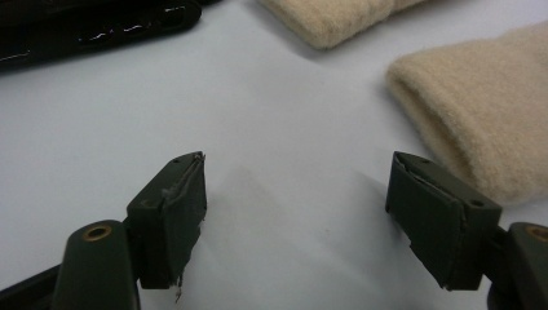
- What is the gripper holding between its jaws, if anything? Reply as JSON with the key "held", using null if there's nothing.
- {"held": null}
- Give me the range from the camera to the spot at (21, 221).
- Looks like 103 millimetres.
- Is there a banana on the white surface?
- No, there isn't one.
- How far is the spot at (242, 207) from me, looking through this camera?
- I'd say 106 millimetres.
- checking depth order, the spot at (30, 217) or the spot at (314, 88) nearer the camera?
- The nearer one is the spot at (30, 217).
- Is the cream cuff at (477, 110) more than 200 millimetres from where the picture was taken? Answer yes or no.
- no
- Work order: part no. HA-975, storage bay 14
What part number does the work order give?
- HA-975
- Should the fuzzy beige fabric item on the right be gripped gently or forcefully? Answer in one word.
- Gently
